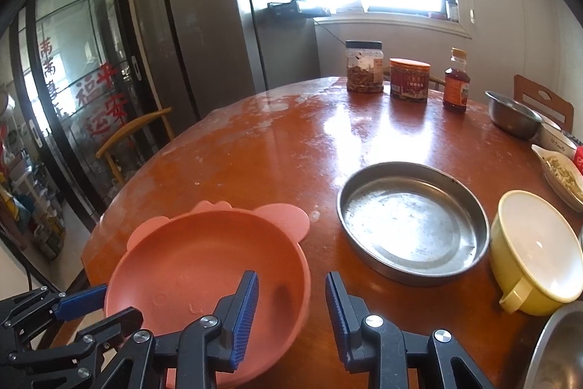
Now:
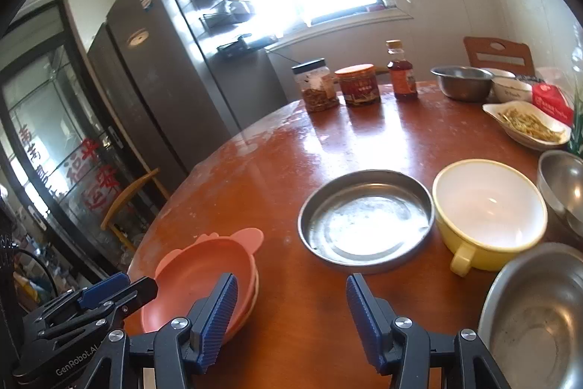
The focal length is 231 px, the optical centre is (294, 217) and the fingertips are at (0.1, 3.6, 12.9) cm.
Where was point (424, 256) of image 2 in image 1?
[468, 281]
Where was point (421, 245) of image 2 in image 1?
[472, 268]
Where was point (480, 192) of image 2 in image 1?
[528, 229]
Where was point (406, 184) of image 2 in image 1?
[457, 194]
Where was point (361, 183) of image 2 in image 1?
[408, 176]
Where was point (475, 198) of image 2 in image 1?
[522, 234]
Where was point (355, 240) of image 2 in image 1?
[396, 239]
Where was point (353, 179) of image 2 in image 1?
[402, 169]
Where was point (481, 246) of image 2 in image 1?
[539, 287]
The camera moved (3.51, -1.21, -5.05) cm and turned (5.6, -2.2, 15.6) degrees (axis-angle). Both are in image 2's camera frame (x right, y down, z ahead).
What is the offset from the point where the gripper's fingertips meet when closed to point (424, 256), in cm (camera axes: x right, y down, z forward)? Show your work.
In image 1: (468, 281)
Lens distortion: too large to triangulate
Depth by eye ≈ 17.9 cm
Right of the camera ≈ 11.5 cm
Down from the camera ≈ 3.5 cm
From the fingertips = (right, down, depth) - fingertips = (11.5, 3.5, 17.9) - (0.1, 3.6, 12.9) = (11.4, -0.1, 5.0) cm
Between the fingers? no
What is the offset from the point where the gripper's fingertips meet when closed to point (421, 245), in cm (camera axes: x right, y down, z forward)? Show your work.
In image 1: (472, 268)
Lens distortion: too large to triangulate
Depth by eye ≈ 18.0 cm
Right of the camera ≈ 11.1 cm
Down from the camera ≈ 2.5 cm
From the fingertips = (right, down, depth) - fingertips = (11.1, 2.5, 18.0) - (0.1, 3.6, 12.9) = (11.0, -1.1, 5.1) cm
Between the fingers? no
